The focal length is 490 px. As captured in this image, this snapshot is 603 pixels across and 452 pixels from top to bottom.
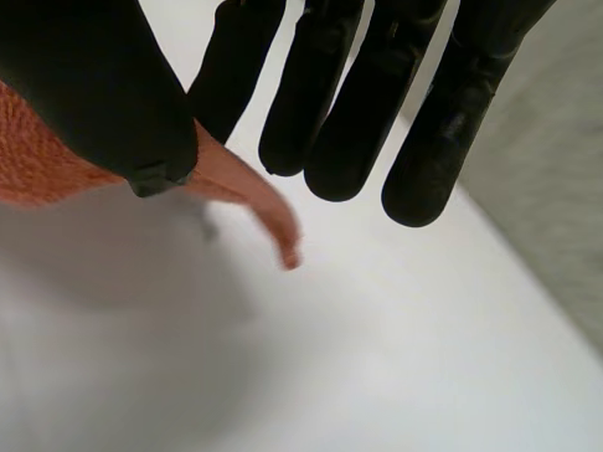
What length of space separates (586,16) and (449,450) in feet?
1.59

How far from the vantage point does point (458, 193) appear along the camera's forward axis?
602 millimetres

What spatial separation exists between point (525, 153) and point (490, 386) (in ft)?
1.08

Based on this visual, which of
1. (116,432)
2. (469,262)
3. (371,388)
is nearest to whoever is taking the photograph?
(116,432)

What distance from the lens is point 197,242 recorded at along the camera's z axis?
0.24 m

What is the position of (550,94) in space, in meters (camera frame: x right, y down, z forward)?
(0.274, -0.145, 0.554)

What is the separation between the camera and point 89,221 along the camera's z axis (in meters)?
0.21

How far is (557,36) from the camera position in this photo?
54.7cm

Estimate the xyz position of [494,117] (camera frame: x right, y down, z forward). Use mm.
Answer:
(228, -129, 592)

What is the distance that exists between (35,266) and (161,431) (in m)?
0.08

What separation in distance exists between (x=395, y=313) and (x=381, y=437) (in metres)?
0.09

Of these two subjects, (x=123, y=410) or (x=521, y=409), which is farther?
(x=521, y=409)

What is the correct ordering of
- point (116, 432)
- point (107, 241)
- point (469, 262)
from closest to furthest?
1. point (116, 432)
2. point (107, 241)
3. point (469, 262)

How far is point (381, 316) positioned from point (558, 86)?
39.6 centimetres

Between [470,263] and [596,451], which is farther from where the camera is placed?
[470,263]

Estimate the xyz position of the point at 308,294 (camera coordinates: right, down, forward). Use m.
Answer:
(0.003, 0.038, 0.272)

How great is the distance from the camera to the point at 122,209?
22.3cm

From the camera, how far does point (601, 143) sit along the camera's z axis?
1.727 ft

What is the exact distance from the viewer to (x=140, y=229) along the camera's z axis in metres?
0.22

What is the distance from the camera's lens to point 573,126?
21.31 inches

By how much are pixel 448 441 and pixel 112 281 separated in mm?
195

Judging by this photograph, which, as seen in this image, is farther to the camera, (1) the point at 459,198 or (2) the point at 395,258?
(1) the point at 459,198

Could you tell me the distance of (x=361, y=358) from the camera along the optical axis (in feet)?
0.87
